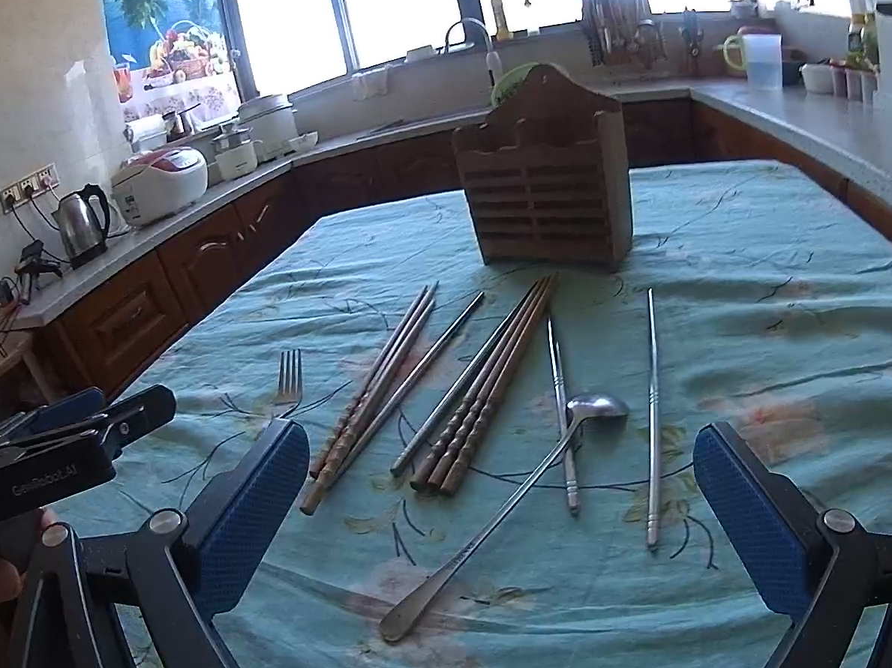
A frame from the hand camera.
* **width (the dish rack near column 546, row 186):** 6 inches
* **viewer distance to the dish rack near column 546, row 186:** 14 inches
